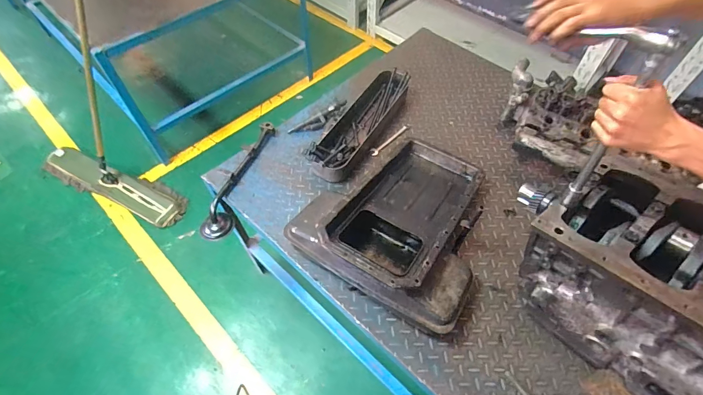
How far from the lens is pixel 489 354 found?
2.578 feet

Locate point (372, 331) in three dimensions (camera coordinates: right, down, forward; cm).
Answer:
(4.8, 29.8, 81.5)

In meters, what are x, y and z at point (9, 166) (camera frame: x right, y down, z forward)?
(-1.602, -0.144, 1.711)

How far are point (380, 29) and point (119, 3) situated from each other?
1302 mm

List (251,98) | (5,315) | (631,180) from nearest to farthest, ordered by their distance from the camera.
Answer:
(631,180)
(5,315)
(251,98)

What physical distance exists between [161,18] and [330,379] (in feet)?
5.484

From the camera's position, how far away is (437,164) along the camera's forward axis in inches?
40.66

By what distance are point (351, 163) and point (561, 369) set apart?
0.697 metres

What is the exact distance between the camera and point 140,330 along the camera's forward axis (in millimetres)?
1415

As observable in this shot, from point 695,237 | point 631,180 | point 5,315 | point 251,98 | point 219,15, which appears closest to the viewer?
point 695,237

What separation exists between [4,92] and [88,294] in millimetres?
1285

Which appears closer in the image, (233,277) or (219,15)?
(233,277)

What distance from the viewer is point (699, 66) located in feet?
4.214

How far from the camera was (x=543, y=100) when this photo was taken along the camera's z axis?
107.3 cm

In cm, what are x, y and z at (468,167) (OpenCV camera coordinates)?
(32.1, -8.2, 100.4)

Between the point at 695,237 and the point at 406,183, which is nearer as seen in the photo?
the point at 695,237

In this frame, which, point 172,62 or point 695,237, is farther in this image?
point 172,62

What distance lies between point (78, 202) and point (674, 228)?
207.2 cm

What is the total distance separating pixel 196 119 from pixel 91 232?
0.690 metres

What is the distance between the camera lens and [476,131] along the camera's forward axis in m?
1.122

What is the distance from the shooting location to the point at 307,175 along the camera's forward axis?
3.363 ft

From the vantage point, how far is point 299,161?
1064 millimetres

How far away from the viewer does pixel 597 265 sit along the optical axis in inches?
22.17
